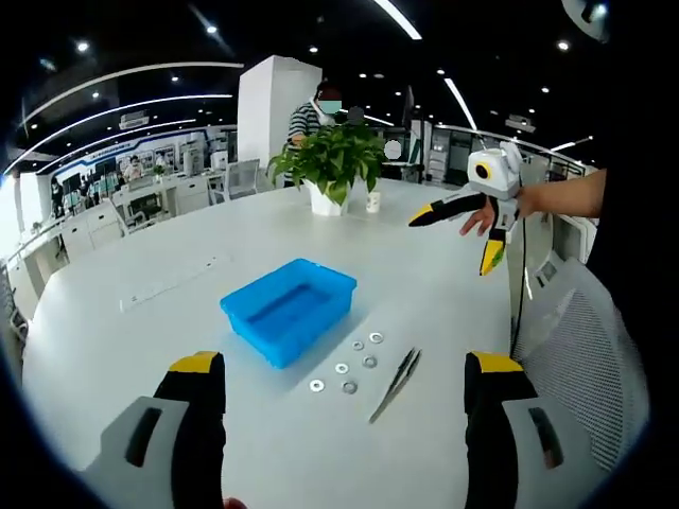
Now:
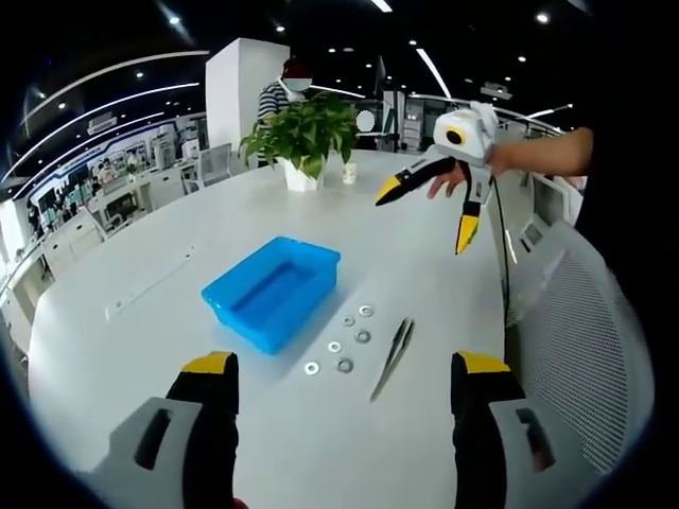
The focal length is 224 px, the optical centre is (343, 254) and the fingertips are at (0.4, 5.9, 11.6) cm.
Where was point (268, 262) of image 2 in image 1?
[287, 281]
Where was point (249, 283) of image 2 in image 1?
[267, 298]
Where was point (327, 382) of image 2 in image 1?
[331, 400]
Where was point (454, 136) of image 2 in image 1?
[482, 170]
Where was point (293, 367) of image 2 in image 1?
[299, 383]
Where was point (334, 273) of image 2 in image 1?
[349, 298]
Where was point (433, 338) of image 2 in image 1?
[438, 369]
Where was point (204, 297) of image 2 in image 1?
[222, 306]
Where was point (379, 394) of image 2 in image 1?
[378, 417]
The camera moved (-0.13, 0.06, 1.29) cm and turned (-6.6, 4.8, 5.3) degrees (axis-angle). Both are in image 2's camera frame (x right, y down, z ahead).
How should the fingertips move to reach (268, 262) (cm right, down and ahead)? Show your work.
Match in image 1: (287, 281)
Lens distortion: small
Without the rotation = (287, 281) rotated by (6.6, -4.8, -5.3) degrees = (269, 261)
Shift in x = 269 - 268 = 1 px, too small to triangulate
Depth ≈ 34.3 cm
Right of the camera ≈ -11.8 cm
Down from the camera ≈ 1.2 cm
Offset = (right, down, depth) - fingertips = (-11.8, 1.2, 34.3) - (0.4, 5.9, 11.6) = (-12.2, -4.7, 22.7) cm
Between the fingers? no
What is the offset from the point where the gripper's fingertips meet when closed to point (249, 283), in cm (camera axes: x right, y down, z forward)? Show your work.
Match in image 1: (267, 298)
Lens distortion: small
Without the rotation = (267, 298) rotated by (6.6, -4.8, -5.3) degrees = (250, 280)
Shift in y = 280 - 283 = -3 px, too small to triangulate
Depth ≈ 31.4 cm
Right of the camera ≈ -14.0 cm
Down from the camera ≈ 4.3 cm
Offset = (right, down, depth) - fingertips = (-14.0, 4.3, 31.4) - (0.4, 5.9, 11.6) = (-14.4, -1.6, 19.8) cm
Between the fingers? no
